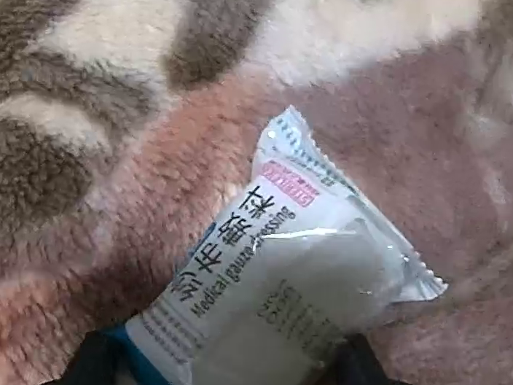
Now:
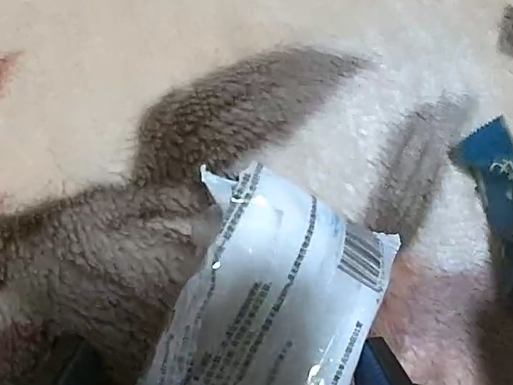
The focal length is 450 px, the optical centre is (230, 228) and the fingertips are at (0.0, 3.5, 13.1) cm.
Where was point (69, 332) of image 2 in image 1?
out of view
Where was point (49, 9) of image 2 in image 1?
out of view
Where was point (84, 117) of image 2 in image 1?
out of view
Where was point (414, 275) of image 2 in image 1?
[246, 95]
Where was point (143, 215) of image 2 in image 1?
out of view
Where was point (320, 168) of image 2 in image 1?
[113, 20]
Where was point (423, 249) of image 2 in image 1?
[253, 66]
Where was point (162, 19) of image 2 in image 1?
out of view
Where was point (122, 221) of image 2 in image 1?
out of view
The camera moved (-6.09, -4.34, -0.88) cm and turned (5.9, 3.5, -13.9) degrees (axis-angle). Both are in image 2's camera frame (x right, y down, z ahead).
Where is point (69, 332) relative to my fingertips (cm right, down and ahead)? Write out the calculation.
In image 1: out of view, so can't triangulate
Estimated depth ~ 11.9 cm
Right of the camera ~ -4.5 cm
Down from the camera ~ 2.9 cm
Offset = (right, down, depth) - fingertips = (-4.5, 2.9, 11.9) - (0.0, 3.5, 13.1) = (-4.5, -0.6, -1.2) cm
Between the fingers? maybe
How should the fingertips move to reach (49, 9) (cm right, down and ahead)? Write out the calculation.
In image 1: out of view, so can't triangulate
Estimated depth ~ 17.0 cm
Right of the camera ~ -8.0 cm
Down from the camera ~ -9.7 cm
Offset = (right, down, depth) - fingertips = (-8.0, -9.7, 17.0) - (0.0, 3.5, 13.1) = (-8.0, -13.2, 3.9) cm
Between the fingers? no
